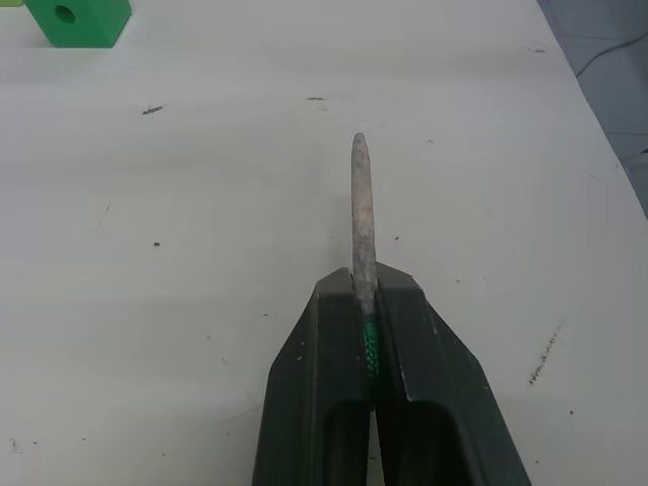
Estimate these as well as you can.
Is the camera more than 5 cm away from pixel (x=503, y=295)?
yes
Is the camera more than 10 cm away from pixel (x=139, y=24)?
yes
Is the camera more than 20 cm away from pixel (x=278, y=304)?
no
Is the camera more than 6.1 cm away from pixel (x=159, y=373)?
yes
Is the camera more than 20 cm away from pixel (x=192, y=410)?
no
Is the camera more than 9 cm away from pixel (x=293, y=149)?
yes
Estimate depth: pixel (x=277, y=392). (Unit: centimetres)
6.4 cm
